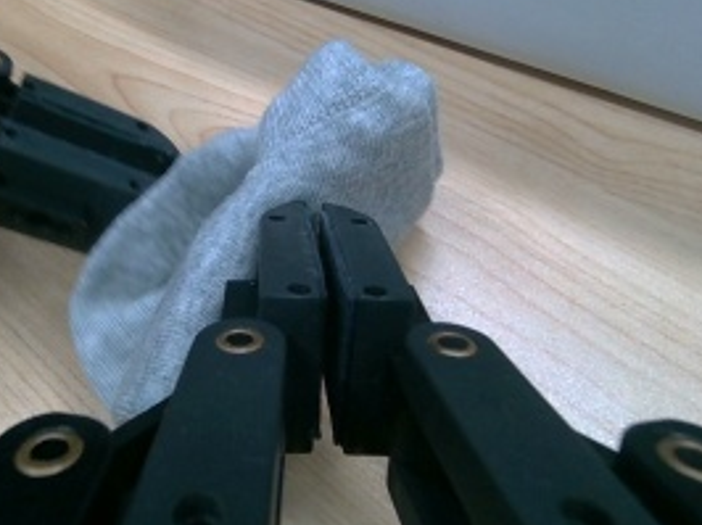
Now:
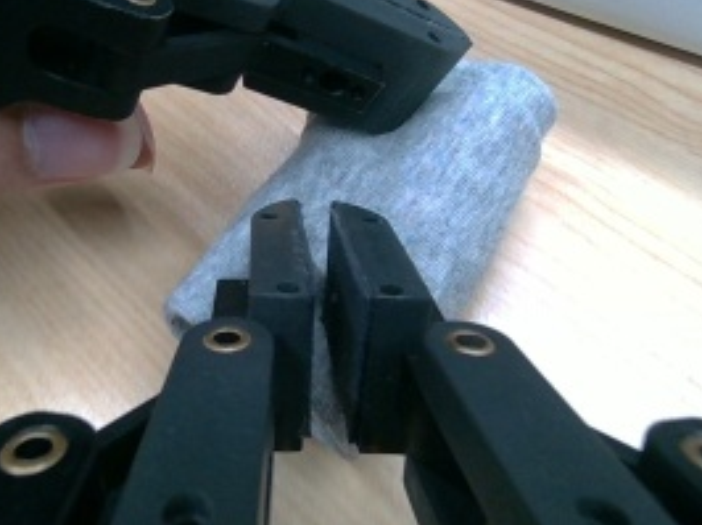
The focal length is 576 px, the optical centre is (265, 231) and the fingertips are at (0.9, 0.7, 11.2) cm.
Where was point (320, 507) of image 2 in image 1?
out of view
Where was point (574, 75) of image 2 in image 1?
[494, 115]
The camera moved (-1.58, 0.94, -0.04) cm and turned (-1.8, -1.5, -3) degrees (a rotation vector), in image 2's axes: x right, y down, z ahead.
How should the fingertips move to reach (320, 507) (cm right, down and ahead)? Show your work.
In image 1: out of view, so can't triangulate
Depth by eye ≈ 10.8 cm
Right of the camera = (x − centre x) × depth / focal length = (320 − 265) × 10.8 / 576 = 1.0 cm
Down from the camera = (y − centre y) × depth / focal length = (507 − 231) × 10.8 / 576 = 5.2 cm
Offset = (right, down, depth) − fingertips = (1.0, 5.2, 10.8) − (0.9, 0.7, 11.2) = (0.1, 4.5, -0.4) cm
Between the fingers? no
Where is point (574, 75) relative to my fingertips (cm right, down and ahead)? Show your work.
In image 1: (494, 115)
Lens distortion: small
Corrected for the turn = (494, 115) rotated by (1.8, 1.5, 3) degrees = (520, 107)
Shift in x = 520 − 574 = -54 px
Pixels from centre = 520 − 265 = 255 px
Depth = (focal length × move right − pixels from centre × move ahead) / shift = (576 × (-1.58) − 255 × (-0.04)) / (-54) = (-910.08 − (-10.2)) / (-54) = -899.88 / (-54) = 16.7 cm
Right of the camera = (x − centre x) × depth / focal length = (574 − 265) × 16.7 / 576 = 9.0 cm
Down from the camera = (y − centre y) × depth / focal length = (75 − 231) × 16.7 / 576 = -4.5 cm
Offset = (right, down, depth) − fingertips = (9.0, -4.5, 16.7) − (0.9, 0.7, 11.2) = (8.1, -5.2, 5.5) cm
Between the fingers? no
